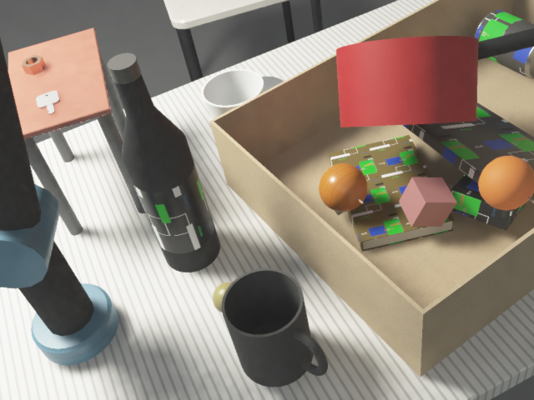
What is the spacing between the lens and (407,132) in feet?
3.058

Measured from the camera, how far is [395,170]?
0.852m

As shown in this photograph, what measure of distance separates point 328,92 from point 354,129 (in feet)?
0.237

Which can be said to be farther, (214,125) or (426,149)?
(426,149)

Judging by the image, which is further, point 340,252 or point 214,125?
point 214,125

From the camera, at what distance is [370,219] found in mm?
797

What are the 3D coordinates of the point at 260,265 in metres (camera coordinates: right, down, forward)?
(-0.008, 0.085, 0.802)

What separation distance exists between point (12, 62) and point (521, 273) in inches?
28.27

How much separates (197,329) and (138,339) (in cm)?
7.3

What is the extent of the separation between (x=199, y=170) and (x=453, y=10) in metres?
0.477

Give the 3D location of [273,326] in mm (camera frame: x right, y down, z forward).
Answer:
(7, 149, 730)

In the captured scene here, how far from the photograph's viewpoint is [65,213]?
0.861 m

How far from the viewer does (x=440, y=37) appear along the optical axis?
680mm

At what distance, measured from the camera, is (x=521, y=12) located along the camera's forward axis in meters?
1.065

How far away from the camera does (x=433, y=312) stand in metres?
0.588

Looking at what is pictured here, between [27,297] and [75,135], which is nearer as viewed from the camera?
[27,297]

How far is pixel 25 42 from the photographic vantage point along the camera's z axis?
2707mm
